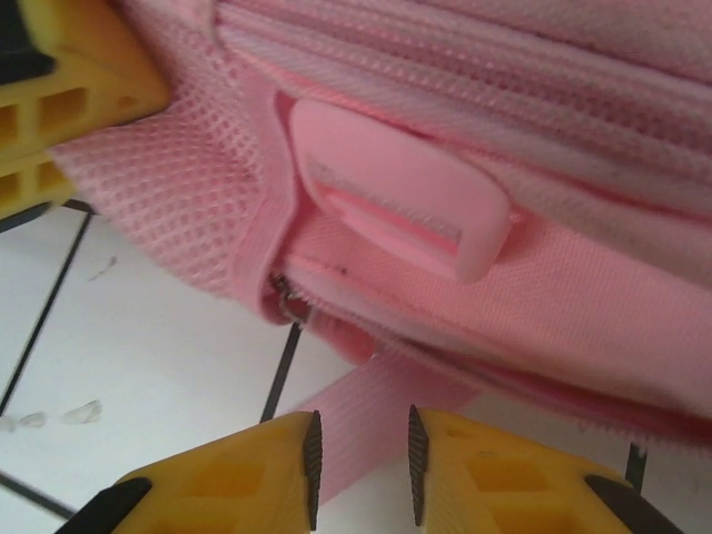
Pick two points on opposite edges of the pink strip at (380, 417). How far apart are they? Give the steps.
Actual size ≈ 2.7 cm
Edges: (351, 371), (403, 452)
Size in pixels = √((403 − 351)² + (452 − 371)²) = 96 px
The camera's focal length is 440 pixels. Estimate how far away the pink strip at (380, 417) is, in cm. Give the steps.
Distance from the camera = focal length × actual size / size in pixels = 440 × 2.7 / 96 = 12.4 cm
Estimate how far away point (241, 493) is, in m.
0.071
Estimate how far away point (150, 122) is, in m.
0.096
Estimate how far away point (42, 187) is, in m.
0.095
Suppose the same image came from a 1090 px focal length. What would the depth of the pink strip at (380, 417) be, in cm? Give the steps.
Distance from the camera = focal length × actual size / size in pixels = 1090 × 2.7 / 96 = 30.7 cm
